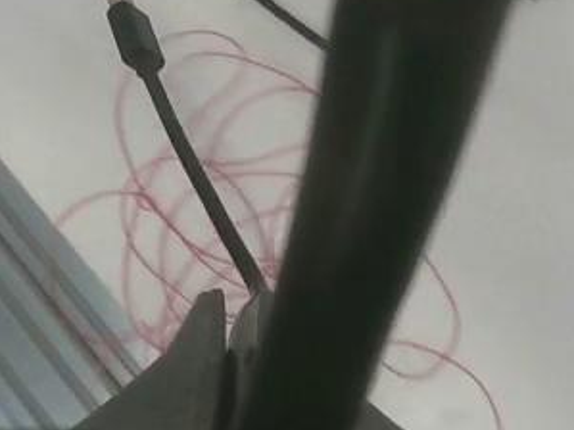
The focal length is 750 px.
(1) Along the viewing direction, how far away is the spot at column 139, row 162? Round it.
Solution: 49 centimeters
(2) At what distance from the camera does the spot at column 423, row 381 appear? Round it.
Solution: 45 centimeters
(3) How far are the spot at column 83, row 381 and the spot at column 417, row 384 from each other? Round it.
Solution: 21 centimeters
